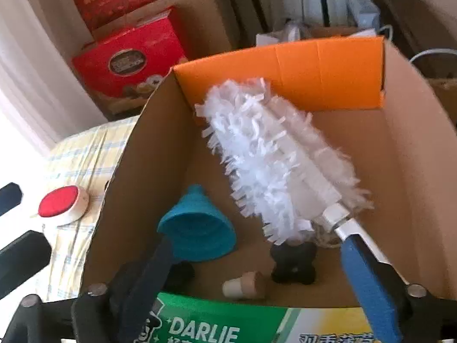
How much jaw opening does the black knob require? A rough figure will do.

0.03 m

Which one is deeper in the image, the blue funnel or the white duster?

The blue funnel

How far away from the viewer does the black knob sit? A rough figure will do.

0.19 m

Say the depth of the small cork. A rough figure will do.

0.19 m

